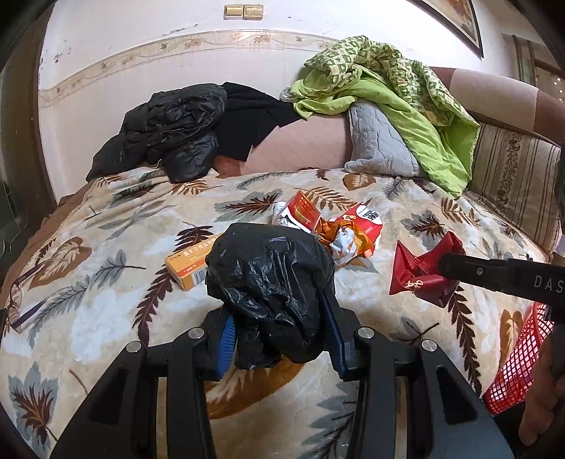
[INFO] depth of the spot at (194, 139): 22 in
[INFO] closer to camera (the spot at (319, 104) vs the spot at (338, 267)): The spot at (338, 267)
[INFO] the spot at (187, 130) depth from viewpoint: 21 in
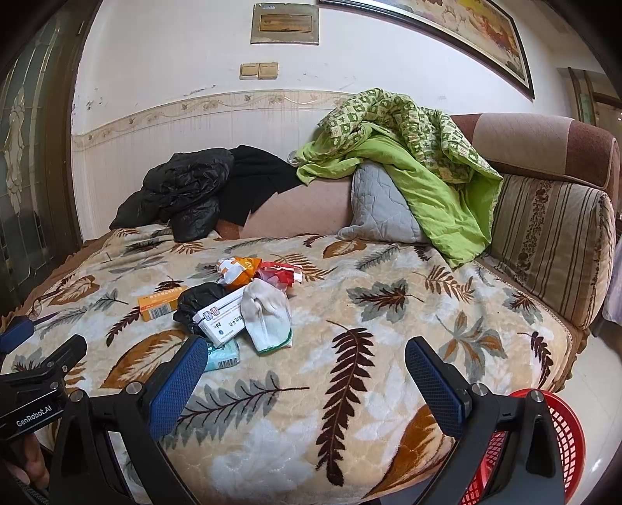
[INFO] depth of the spot at (273, 204): 31 in
[INFO] closer to camera (the spot at (382, 294) vs the spot at (149, 225)): The spot at (382, 294)
[INFO] the spot at (507, 265) depth from viewpoint: 21 in
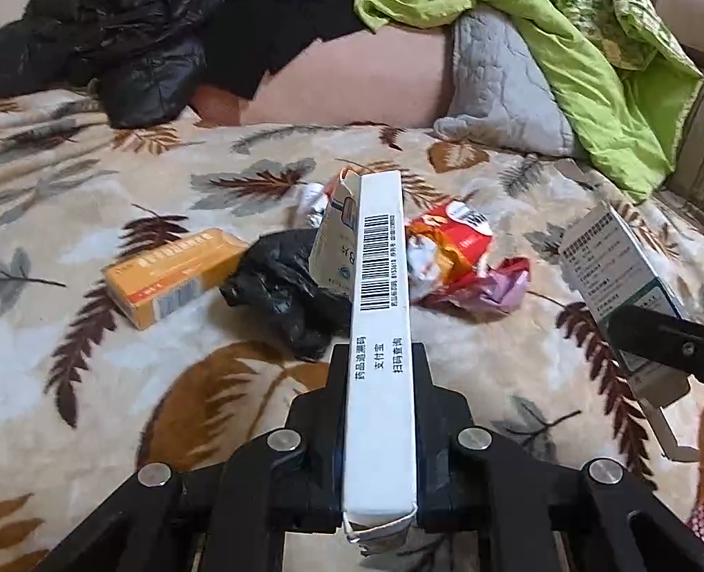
[INFO] depth of the spot at (568, 34): 25 in
[INFO] closer to camera (the spot at (543, 123) vs the spot at (111, 405)): The spot at (111, 405)
[INFO] the spot at (574, 148) depth from viewpoint: 27 in
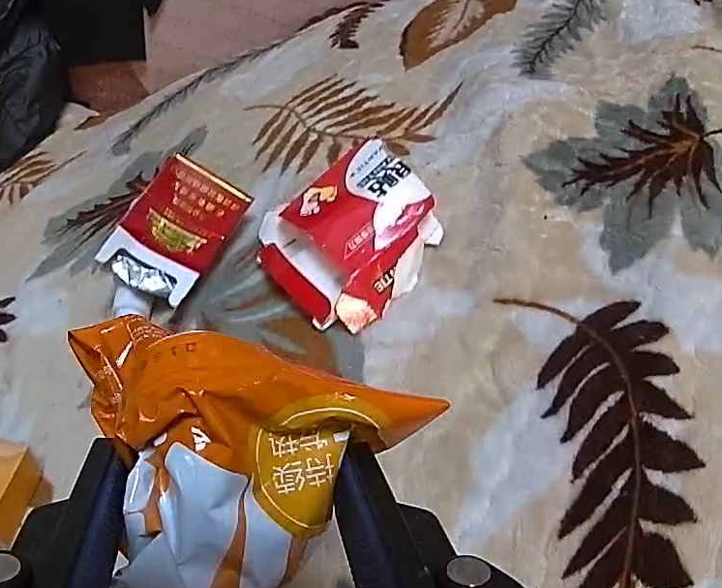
[INFO] depth of the spot at (546, 483): 8 in
[INFO] closer to camera (the spot at (295, 260) vs the spot at (504, 496)): The spot at (504, 496)
[INFO] the spot at (555, 170) depth from viewpoint: 12 in
